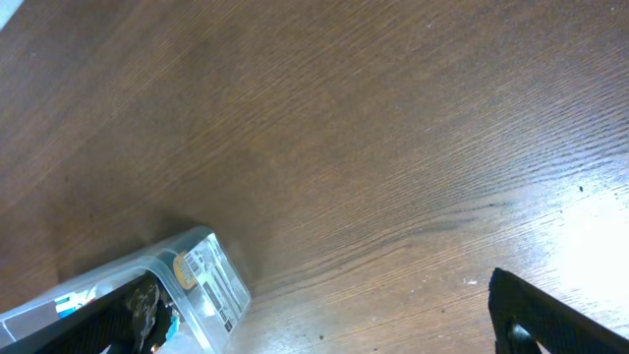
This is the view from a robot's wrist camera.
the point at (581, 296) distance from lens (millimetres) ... 287
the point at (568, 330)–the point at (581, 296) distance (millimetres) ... 308
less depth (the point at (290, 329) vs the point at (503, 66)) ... point at (503, 66)
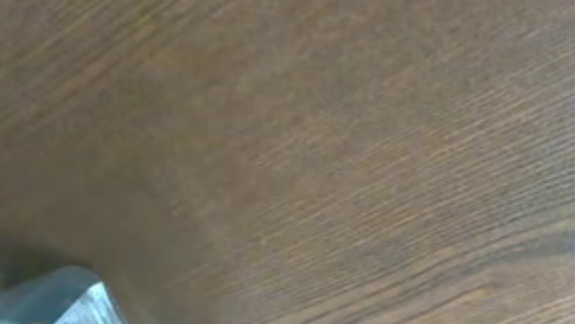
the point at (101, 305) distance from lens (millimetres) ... 355
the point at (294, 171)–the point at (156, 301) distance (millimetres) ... 106
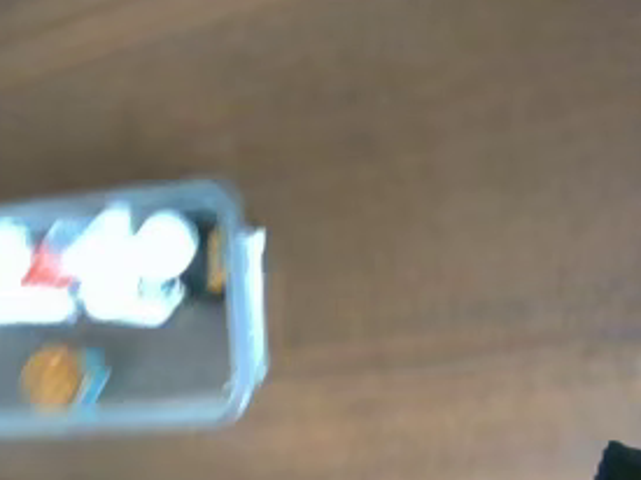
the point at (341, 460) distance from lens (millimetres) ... 487
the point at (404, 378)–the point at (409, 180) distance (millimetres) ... 125
